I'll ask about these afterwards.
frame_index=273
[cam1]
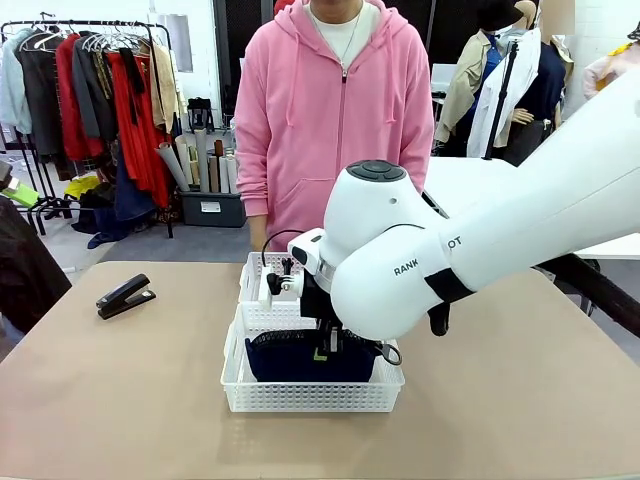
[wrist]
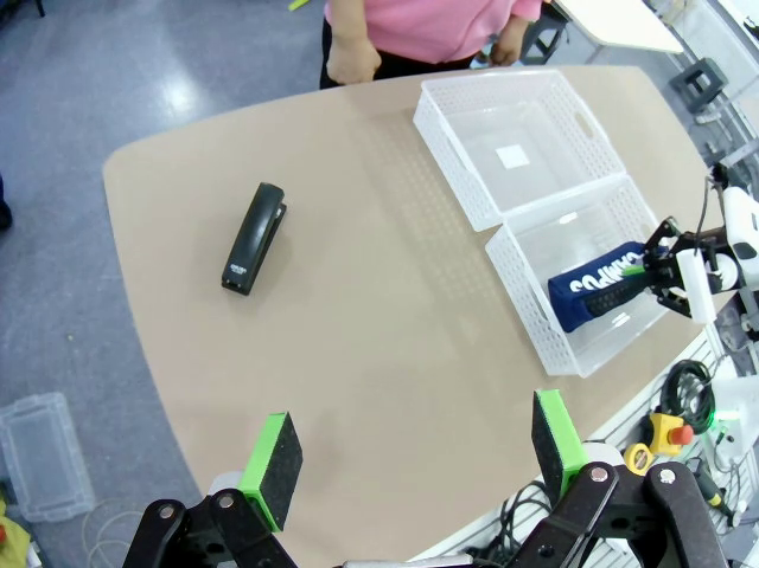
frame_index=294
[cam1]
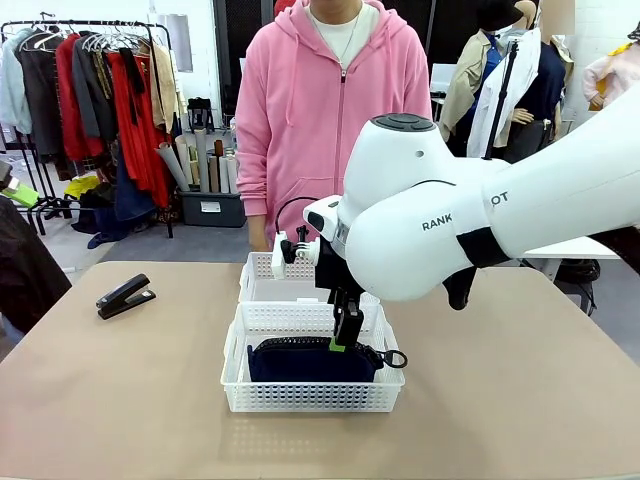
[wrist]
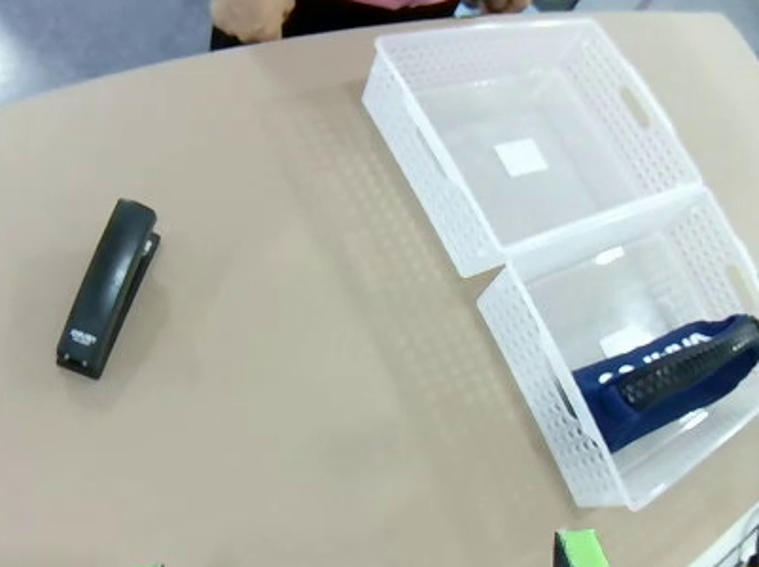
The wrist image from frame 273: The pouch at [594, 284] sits 49.7 cm from the camera.
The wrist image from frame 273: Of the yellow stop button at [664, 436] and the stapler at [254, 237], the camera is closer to the stapler.
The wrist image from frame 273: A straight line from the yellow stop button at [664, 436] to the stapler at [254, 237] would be 77.2 cm long.
